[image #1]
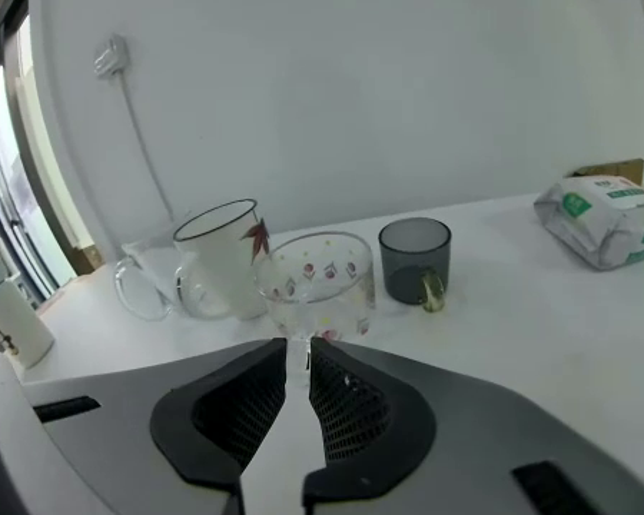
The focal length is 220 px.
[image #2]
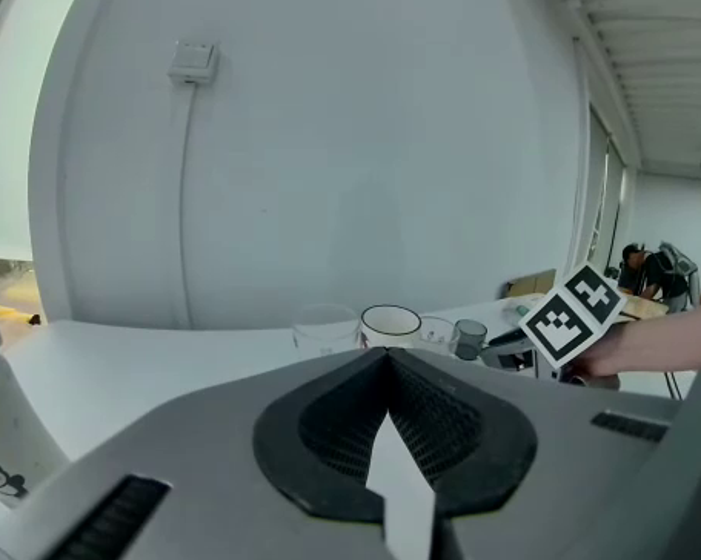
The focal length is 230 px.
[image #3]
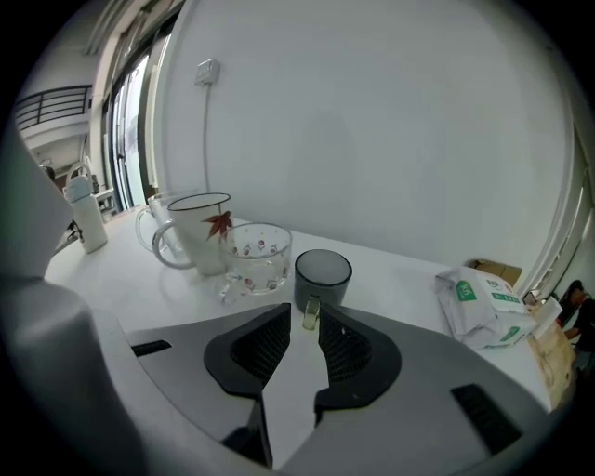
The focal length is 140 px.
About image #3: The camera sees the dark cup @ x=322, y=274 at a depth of twelve centimetres.
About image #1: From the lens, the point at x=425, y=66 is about twenty-nine centimetres away.
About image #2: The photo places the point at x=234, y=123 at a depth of thirty-seven centimetres.
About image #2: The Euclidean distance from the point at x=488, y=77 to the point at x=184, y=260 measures one hundred two centimetres.
